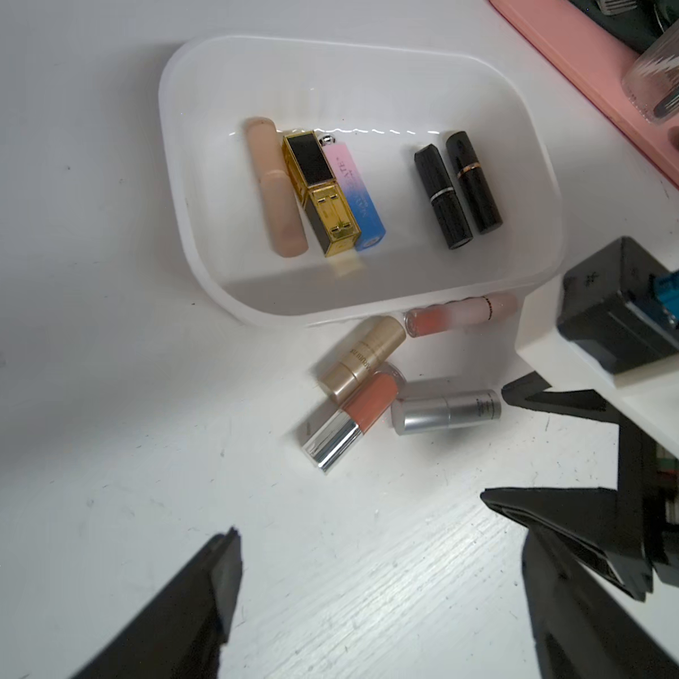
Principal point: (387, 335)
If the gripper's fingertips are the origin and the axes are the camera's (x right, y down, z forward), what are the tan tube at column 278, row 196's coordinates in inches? [-2.7, -5.2, 6.0]
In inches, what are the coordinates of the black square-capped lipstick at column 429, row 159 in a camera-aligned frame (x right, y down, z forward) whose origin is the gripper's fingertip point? [1.4, -7.0, 8.0]
